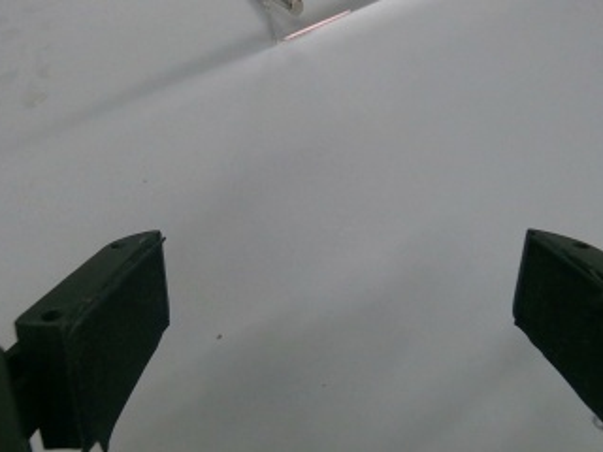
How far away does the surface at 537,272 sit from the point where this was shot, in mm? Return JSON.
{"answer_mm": 87}
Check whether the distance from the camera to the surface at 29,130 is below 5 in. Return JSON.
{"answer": false}
